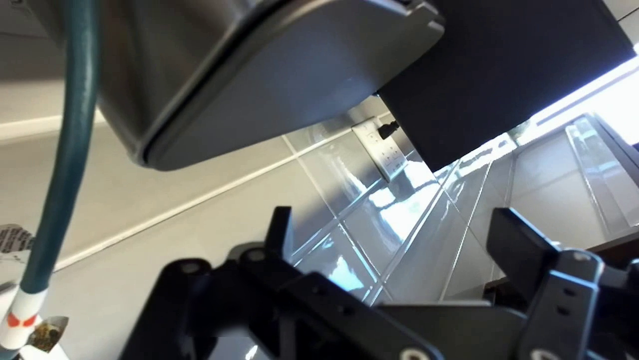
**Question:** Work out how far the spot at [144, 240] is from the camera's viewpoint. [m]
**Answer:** approx. 0.294 m

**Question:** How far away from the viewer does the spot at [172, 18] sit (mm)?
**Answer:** approx. 114 mm

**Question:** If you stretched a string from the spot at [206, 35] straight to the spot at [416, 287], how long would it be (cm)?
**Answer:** approx. 52.8 cm

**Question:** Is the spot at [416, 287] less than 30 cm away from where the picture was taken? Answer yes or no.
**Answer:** no

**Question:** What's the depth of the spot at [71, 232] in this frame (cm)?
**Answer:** approx. 25.9 cm

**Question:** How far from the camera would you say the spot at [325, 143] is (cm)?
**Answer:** approx. 59.1 cm

